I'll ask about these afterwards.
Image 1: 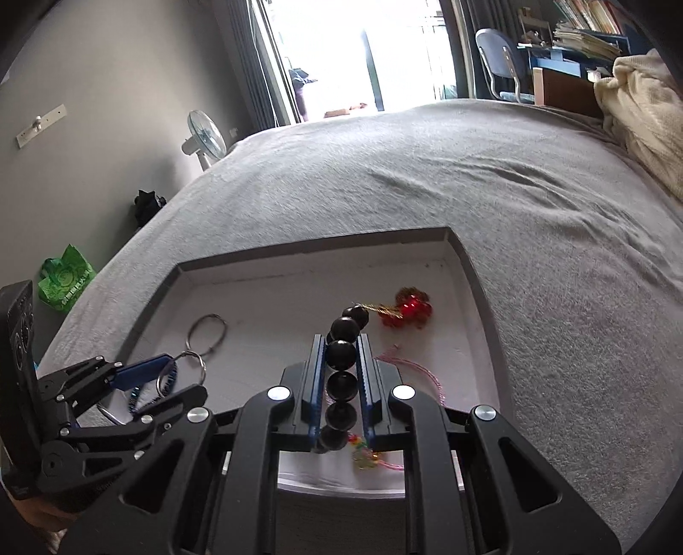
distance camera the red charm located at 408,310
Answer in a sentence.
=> Along the camera's viewing axis, the red charm located at 408,310 is 17.9 cm out.
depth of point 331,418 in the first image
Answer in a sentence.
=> Looking through the camera, point 331,418 in the first image is about 10.9 cm away.
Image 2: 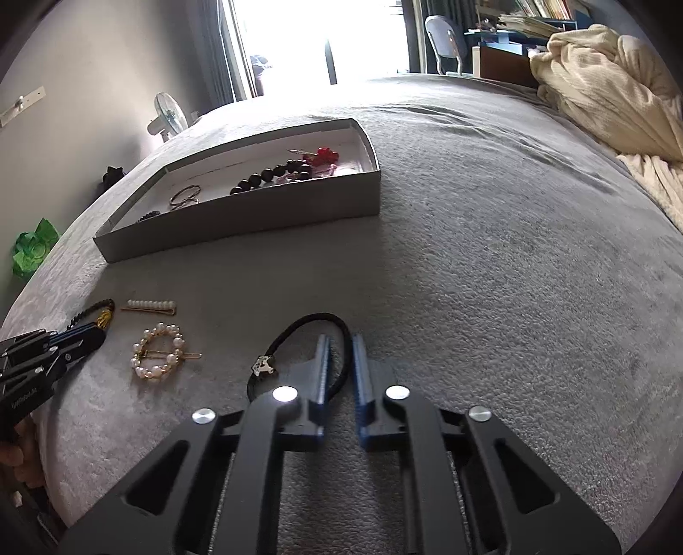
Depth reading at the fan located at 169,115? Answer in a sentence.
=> Seen from the camera, the fan located at 169,115 lies at a depth of 125.0 cm.
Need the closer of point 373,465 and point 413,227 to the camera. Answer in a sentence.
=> Between point 413,227 and point 373,465, the nearer to the camera turns out to be point 373,465.
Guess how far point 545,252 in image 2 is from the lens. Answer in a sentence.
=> Looking through the camera, point 545,252 in image 2 is about 14.8 cm away.
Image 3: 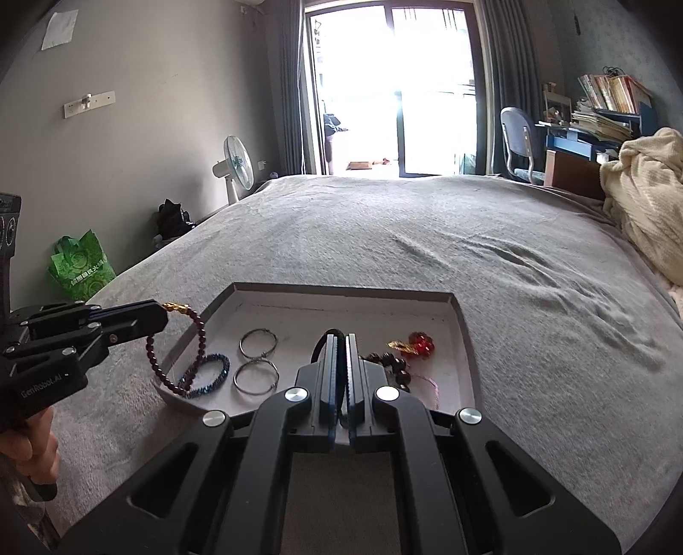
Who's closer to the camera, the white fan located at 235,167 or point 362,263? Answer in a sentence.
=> Of the white fan located at 235,167 and point 362,263, the lower depth value goes to point 362,263.
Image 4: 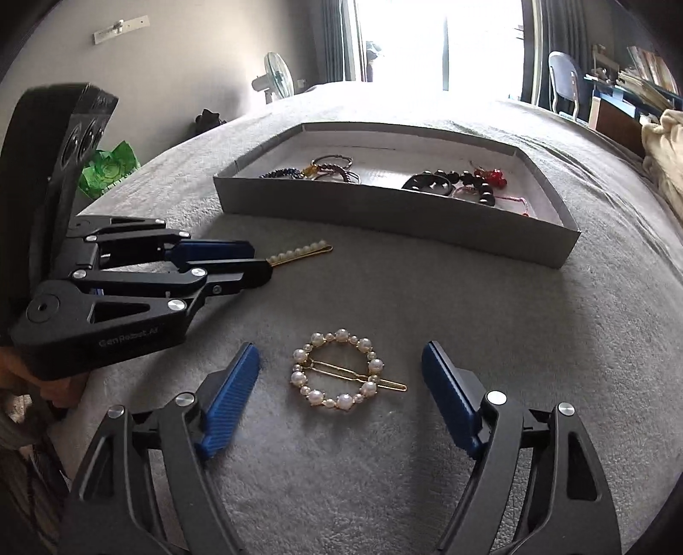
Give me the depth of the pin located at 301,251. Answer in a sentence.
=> The pin located at 301,251 appears at a camera distance of 17.1 cm.
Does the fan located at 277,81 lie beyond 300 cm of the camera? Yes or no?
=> no
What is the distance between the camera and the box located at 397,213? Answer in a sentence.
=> From the viewpoint of this photo, the box located at 397,213 is 16.6 cm away.
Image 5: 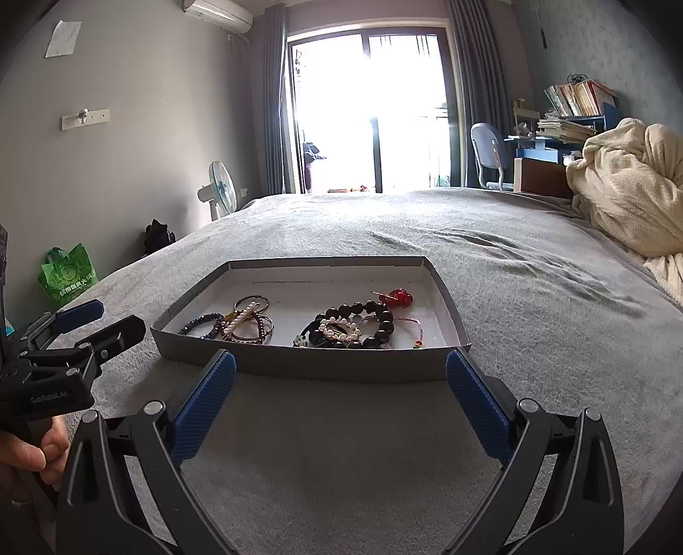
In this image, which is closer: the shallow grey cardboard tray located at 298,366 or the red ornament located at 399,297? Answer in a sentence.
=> Of the red ornament located at 399,297 and the shallow grey cardboard tray located at 298,366, the one nearer the lens is the shallow grey cardboard tray.
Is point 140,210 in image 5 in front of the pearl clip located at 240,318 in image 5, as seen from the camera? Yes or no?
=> no
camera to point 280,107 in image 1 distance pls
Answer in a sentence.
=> Measured from the camera, point 280,107 in image 1 is 204.1 cm away.
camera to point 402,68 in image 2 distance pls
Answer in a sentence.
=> The image puts point 402,68 in image 2 at a depth of 186.3 cm.
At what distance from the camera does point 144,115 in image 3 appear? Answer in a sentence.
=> In camera coordinates, point 144,115 in image 3 has a depth of 100.6 cm.
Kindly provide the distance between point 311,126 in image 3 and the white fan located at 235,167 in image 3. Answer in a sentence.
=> The actual distance between point 311,126 in image 3 and the white fan located at 235,167 in image 3 is close to 108.4 cm.
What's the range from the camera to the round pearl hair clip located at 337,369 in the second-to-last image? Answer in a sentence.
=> The z-distance from the camera to the round pearl hair clip located at 337,369 in the second-to-last image is 11.4 cm.
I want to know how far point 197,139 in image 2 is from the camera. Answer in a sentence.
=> Looking through the camera, point 197,139 in image 2 is about 54.6 cm away.
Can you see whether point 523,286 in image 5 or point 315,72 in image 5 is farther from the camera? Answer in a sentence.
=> Out of point 523,286 in image 5 and point 315,72 in image 5, the one further from the camera is point 315,72 in image 5.
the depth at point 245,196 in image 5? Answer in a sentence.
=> Point 245,196 in image 5 sits 239.1 cm from the camera.
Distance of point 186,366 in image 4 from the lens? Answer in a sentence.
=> Point 186,366 in image 4 has a depth from the camera of 11.0 cm.
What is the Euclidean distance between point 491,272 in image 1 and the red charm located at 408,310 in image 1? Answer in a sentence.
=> Point 491,272 in image 1 and the red charm located at 408,310 in image 1 are 9.1 cm apart.
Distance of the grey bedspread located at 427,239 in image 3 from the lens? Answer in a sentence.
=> Relative to the camera, the grey bedspread located at 427,239 in image 3 sits at a depth of 50.2 cm.
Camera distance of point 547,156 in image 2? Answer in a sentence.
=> Point 547,156 in image 2 has a depth from the camera of 27.3 cm.
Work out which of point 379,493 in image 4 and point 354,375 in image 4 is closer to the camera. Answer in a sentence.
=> Point 379,493 in image 4 and point 354,375 in image 4 differ in depth, and the closer of them is point 379,493 in image 4.
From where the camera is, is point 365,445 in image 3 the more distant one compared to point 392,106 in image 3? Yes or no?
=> no
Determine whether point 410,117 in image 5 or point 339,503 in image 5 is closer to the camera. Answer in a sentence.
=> Comparing point 410,117 in image 5 with point 339,503 in image 5, the nearer to the camera is point 339,503 in image 5.
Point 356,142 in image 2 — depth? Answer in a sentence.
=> The distance between the lens and point 356,142 in image 2 is 28.9 cm.
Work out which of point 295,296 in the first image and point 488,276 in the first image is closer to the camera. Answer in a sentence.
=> In the depth comparison of point 295,296 in the first image and point 488,276 in the first image, the closer one is point 488,276 in the first image.
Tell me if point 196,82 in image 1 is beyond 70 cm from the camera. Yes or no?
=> yes
